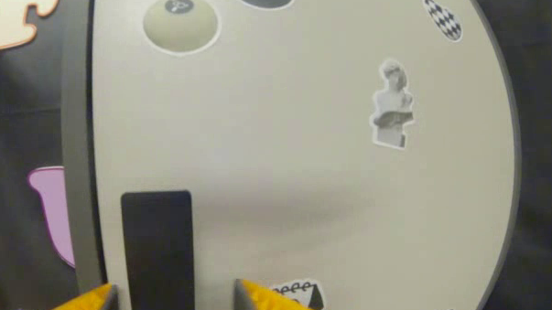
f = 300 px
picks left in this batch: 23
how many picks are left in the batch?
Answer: 23 picks
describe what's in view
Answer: A wrist or gripper camera view of a pale surface with a curved edge, carrying a black panel and a few printed cutouts, with dark areas around it and orange fingertips at the bottom.
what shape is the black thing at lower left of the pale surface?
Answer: It's an upright rectangle with slightly rounded corners.
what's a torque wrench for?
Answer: It tightens a bolt or nut to a set torque.
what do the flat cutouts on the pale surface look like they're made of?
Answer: They look like printed paper or thin sticker material.
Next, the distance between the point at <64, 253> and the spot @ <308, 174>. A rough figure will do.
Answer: 68 cm
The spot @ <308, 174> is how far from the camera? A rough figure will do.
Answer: 15 cm
